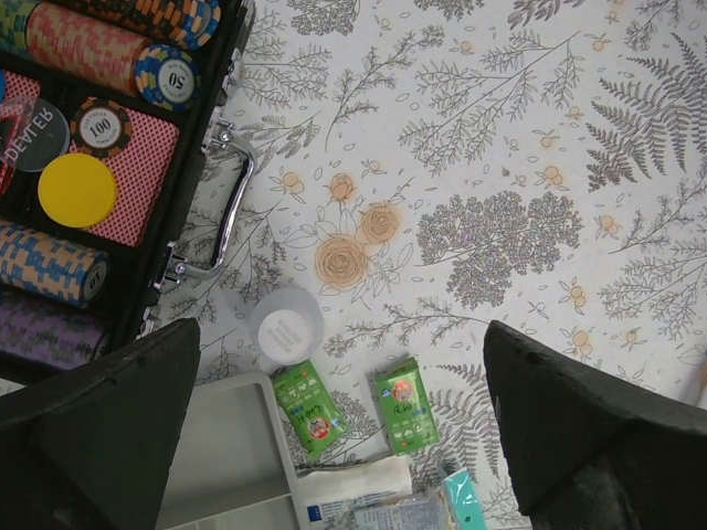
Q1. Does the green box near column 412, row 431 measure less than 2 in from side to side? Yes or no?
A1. yes

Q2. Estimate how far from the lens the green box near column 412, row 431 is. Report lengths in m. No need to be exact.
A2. 0.34 m

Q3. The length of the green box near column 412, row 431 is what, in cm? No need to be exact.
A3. 6 cm

